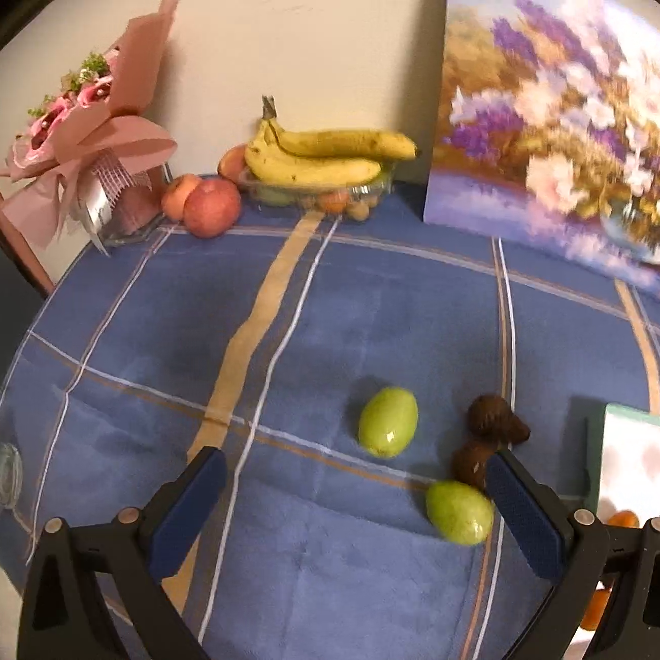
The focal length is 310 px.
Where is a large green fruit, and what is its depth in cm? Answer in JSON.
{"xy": [389, 418], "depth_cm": 20.0}
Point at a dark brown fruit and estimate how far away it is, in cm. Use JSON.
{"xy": [490, 418], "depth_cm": 20.4}
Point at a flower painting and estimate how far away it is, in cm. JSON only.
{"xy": [530, 140], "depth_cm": 23.8}
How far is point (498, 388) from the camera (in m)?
0.240
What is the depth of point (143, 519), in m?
0.060
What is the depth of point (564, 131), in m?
0.213
